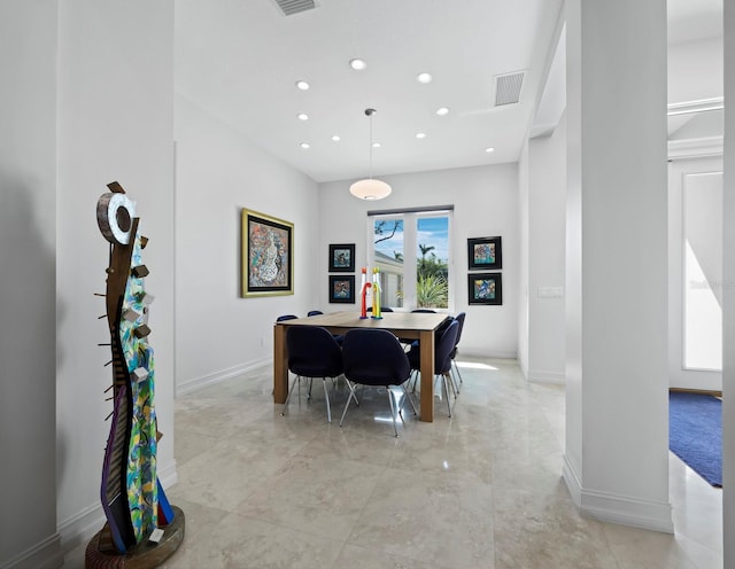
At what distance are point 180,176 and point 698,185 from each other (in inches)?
209

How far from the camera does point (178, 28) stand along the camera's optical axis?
2.43m

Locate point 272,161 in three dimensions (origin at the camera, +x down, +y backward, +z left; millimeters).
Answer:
(-1750, -4773, 1343)

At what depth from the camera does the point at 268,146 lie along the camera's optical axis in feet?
14.8

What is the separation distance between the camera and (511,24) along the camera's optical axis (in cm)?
241

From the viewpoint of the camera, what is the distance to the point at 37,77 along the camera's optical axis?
128 centimetres

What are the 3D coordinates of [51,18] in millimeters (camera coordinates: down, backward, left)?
(-1039, -1316, 1237)

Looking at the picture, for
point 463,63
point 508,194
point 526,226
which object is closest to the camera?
point 463,63

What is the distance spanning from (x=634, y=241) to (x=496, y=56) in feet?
6.75

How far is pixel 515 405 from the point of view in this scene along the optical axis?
3111 mm

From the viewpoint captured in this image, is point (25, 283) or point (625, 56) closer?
point (25, 283)

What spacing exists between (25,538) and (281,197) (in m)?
4.37

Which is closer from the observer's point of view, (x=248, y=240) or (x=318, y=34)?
(x=318, y=34)

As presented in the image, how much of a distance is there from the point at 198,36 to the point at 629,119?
9.37ft

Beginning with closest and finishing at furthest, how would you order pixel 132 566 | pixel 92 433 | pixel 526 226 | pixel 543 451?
pixel 132 566 < pixel 92 433 < pixel 543 451 < pixel 526 226

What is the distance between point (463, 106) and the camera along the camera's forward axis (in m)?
3.52

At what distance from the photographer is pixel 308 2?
219 centimetres

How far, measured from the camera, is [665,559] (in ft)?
4.44

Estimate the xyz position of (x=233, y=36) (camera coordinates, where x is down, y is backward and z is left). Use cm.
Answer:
(-184, -250, 99)

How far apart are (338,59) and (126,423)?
2.87 metres

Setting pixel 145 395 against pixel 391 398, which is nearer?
pixel 145 395

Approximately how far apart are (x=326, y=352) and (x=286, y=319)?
0.98 metres

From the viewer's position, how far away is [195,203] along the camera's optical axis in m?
3.51
